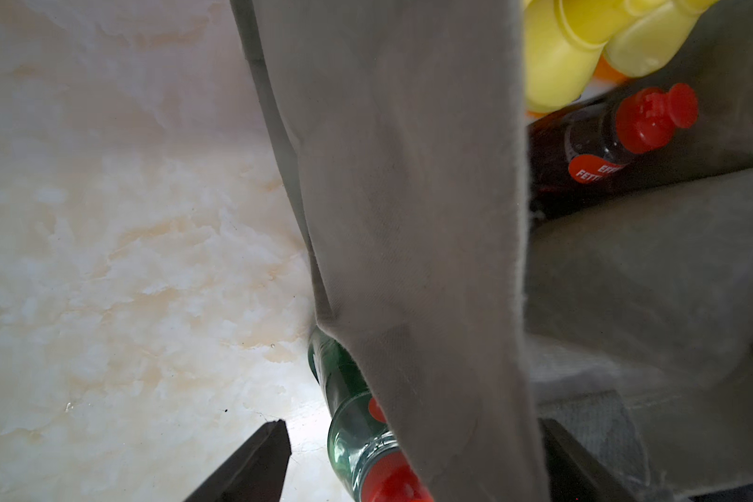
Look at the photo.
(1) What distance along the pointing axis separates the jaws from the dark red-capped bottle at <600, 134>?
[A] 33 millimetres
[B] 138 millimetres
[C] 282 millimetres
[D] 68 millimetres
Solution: B
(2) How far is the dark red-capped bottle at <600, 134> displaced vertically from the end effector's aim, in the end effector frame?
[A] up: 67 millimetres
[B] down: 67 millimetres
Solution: A
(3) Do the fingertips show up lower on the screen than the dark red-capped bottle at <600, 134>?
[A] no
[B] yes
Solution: B
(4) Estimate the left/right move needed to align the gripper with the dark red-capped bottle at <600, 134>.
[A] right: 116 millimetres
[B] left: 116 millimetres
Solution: A
